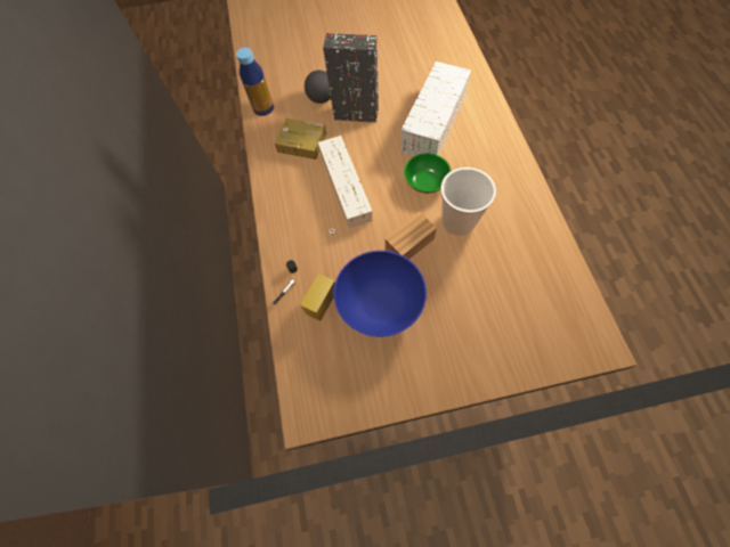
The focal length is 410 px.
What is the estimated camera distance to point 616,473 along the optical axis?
1423mm

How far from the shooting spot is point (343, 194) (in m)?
0.77

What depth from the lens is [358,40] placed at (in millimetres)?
736

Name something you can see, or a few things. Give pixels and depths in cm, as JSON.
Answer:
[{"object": "bottle", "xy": [254, 83], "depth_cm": 82.9}, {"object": "ball", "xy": [317, 87], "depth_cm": 85.6}, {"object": "block", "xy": [411, 236], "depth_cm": 71.8}, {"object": "box", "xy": [353, 76], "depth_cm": 78.1}]

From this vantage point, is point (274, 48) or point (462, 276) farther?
point (274, 48)

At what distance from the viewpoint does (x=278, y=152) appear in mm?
859

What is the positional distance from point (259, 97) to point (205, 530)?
1.40 meters

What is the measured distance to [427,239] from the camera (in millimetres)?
735

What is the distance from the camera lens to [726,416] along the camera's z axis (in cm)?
147.9

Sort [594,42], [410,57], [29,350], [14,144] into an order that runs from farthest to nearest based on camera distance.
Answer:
[594,42] > [410,57] > [14,144] > [29,350]

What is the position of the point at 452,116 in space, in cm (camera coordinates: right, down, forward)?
(17.3, -31.2, 82.1)

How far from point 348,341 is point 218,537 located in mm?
1159

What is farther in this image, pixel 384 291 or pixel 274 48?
pixel 274 48

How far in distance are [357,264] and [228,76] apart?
2079 mm

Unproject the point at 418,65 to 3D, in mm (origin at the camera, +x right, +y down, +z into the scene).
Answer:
(121, -476, 945)

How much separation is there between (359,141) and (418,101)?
0.14 metres

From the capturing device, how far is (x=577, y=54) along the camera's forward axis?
88.51 inches

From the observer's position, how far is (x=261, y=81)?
0.83m
